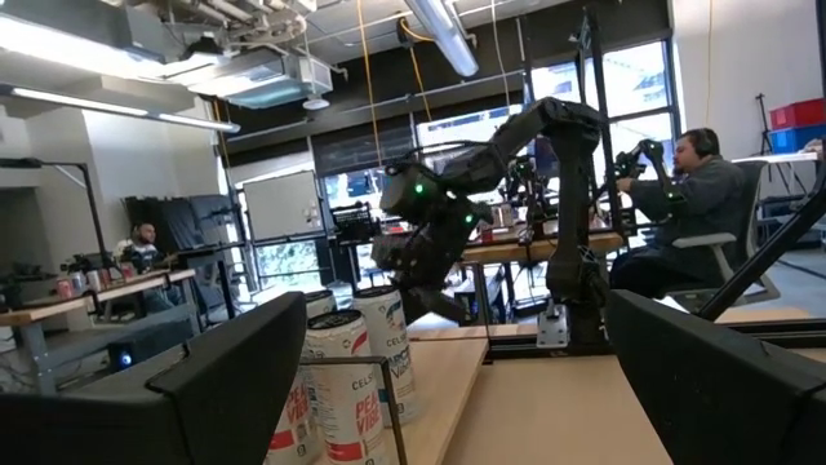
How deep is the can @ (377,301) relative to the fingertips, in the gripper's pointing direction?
0.303 m
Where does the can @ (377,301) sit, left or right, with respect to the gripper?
left
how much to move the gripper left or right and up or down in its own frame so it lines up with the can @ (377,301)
0.053 m to the left, then 0.164 m down
